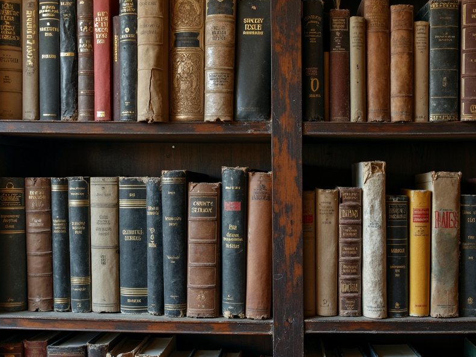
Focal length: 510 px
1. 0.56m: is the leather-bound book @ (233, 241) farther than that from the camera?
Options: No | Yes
Yes
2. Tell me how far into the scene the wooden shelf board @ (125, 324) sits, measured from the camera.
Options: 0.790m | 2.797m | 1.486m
0.790m
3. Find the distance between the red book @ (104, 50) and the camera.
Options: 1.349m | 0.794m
0.794m
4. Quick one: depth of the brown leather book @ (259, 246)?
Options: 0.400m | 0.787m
0.787m
